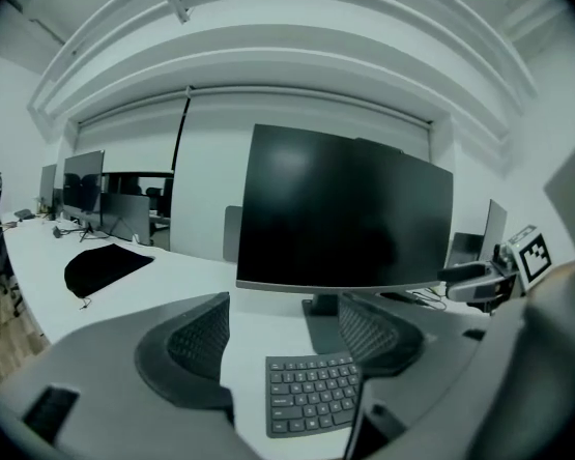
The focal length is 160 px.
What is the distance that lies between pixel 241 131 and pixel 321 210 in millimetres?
848

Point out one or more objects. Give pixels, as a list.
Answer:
- keyboard (312, 396)

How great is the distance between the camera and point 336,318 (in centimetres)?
37.9

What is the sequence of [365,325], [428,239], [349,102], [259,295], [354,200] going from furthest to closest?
1. [349,102]
2. [259,295]
3. [428,239]
4. [354,200]
5. [365,325]

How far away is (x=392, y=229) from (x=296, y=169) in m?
0.24

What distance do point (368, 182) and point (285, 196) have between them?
0.17 metres

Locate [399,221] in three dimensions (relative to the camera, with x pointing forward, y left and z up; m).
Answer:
(0.307, -0.250, 0.016)

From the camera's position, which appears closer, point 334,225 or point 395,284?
point 334,225

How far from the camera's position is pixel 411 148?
33.28 inches

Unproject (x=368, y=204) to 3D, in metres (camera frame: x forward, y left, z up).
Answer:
(0.297, -0.166, 0.050)

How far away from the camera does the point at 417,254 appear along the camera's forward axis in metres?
0.32

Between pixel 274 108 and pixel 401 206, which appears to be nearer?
pixel 401 206

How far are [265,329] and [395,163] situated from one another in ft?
1.58

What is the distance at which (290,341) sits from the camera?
12.07 inches

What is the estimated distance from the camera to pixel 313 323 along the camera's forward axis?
1.177ft

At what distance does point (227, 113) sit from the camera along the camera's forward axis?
0.80m

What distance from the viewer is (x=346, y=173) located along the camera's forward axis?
287mm

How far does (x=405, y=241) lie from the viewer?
31.4cm
